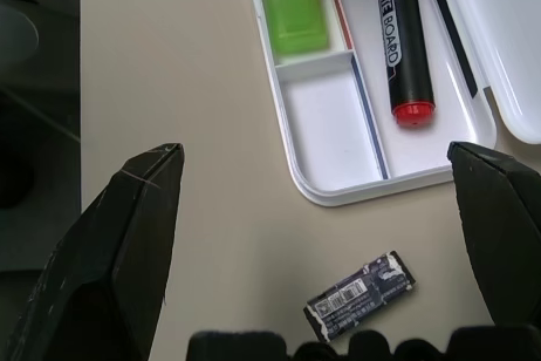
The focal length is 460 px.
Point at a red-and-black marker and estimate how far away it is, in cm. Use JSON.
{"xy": [409, 77], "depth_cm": 19.7}
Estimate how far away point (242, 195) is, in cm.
20.9
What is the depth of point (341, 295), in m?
0.174
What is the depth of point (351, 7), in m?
0.225
